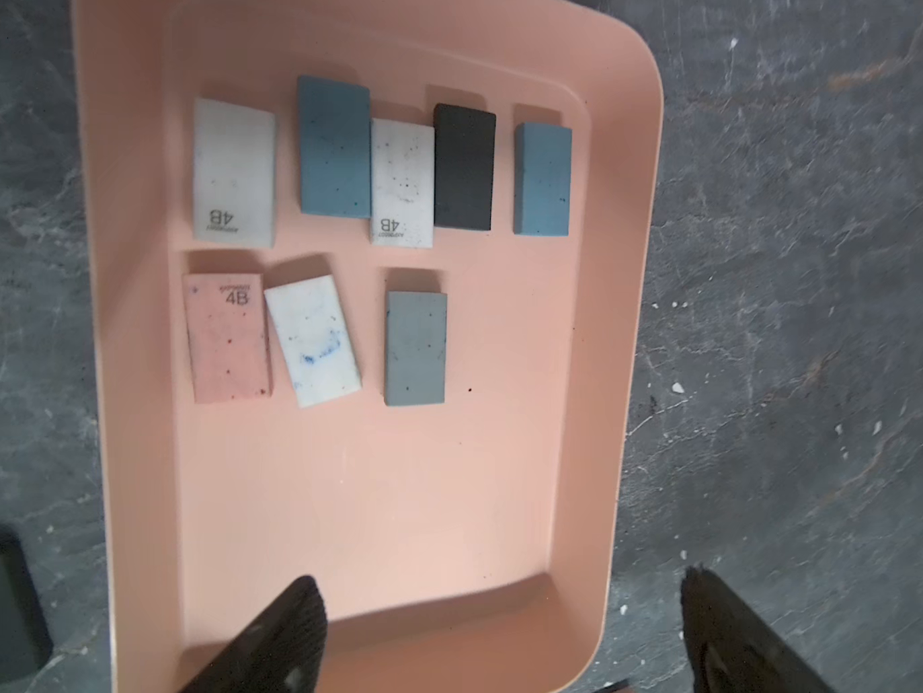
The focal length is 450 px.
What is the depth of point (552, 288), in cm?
21.5
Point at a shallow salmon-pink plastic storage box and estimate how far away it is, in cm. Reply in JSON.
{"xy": [445, 510], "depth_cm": 21.3}
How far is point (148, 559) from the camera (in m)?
0.159
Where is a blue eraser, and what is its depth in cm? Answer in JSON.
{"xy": [333, 103], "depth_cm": 16.2}
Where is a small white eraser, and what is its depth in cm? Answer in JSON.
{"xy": [306, 311], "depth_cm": 17.1}
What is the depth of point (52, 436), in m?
0.157
